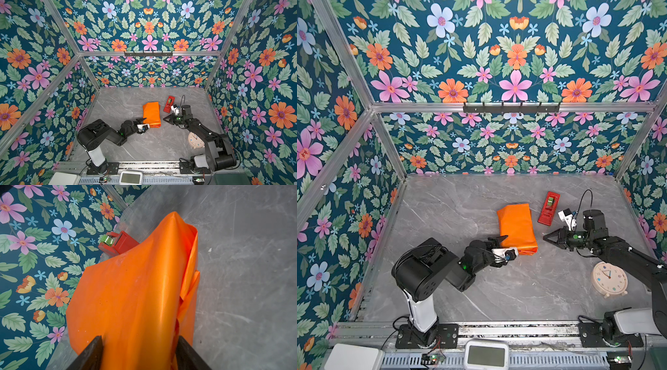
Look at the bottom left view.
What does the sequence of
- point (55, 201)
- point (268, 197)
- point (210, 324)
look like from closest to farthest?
1. point (210, 324)
2. point (268, 197)
3. point (55, 201)

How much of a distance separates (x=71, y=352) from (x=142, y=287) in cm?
33.4

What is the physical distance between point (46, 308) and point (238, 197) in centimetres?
61.0

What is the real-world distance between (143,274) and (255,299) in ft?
0.348

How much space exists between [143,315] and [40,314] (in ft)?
1.664

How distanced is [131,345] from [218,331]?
0.294 feet

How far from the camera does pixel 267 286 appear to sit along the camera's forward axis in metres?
0.109

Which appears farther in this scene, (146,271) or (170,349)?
(146,271)

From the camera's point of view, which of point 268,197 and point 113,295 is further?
point 268,197

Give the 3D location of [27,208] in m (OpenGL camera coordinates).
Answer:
(-0.461, 0.246, -0.385)

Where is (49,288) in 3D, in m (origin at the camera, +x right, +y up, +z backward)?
(-0.393, -0.041, -0.401)

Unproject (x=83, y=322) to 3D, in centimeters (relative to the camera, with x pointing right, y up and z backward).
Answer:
(-8.8, -5.7, -13.9)

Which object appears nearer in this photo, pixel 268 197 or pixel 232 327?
pixel 232 327

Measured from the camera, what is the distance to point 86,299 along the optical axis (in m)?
0.168

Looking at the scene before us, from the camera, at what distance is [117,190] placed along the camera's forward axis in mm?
646

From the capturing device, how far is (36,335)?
35.7 cm

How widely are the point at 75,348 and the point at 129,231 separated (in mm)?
412

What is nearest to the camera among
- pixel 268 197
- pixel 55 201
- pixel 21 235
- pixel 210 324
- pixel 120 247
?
pixel 210 324

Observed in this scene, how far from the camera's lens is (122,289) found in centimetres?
11.8

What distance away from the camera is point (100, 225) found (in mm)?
588

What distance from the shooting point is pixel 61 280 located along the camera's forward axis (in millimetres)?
430

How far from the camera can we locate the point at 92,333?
0.113 meters

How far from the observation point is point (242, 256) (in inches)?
5.30
